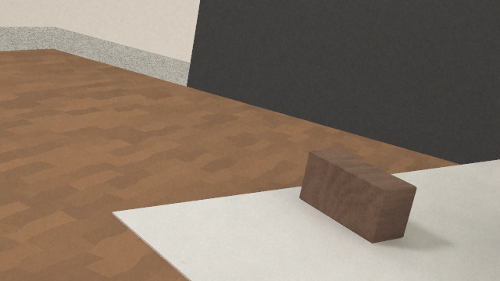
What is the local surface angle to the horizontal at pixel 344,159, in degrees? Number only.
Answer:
0
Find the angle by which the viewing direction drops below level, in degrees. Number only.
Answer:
16
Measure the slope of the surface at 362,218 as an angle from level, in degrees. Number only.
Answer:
90
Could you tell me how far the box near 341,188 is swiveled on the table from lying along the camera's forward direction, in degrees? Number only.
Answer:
39
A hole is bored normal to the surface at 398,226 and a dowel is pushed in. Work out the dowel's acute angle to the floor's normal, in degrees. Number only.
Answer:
90
